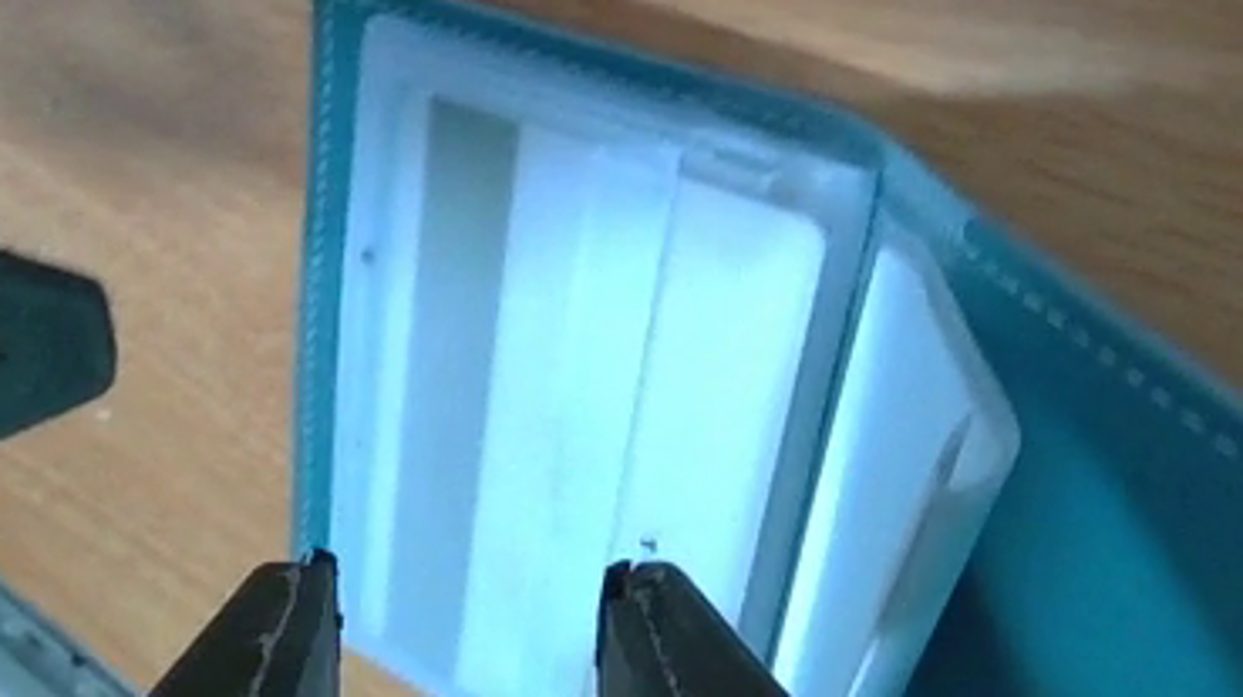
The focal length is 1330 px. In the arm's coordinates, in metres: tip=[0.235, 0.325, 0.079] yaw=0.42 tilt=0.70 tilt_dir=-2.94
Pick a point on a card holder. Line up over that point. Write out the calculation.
Card holder: at (638, 304)
Spot straight below the gripper: (821, 354)
Error right in the image: about -0.021 m
Error up in the image: about 0.000 m
Image right, in the arm's axes = (cos(yaw), sin(yaw)) = (cos(0.42), sin(0.42)) = (0.913, 0.408)
Image up, in the arm's axes = (-sin(yaw), cos(yaw)) = (-0.408, 0.913)
Move = error right * image right + error up * image up = -0.021 * (0.913, 0.408) + 0.000 * (-0.408, 0.913) = (-0.019, -0.009) m
New position = tip + move = (0.235, 0.325) + (-0.019, -0.009) = (0.216, 0.316) m
Distance to move = sqrt((-0.019)^2 + (-0.009)^2) = 0.021 m
Already lined up (within 0.02 m)? 0.021 >= 0.02, so no
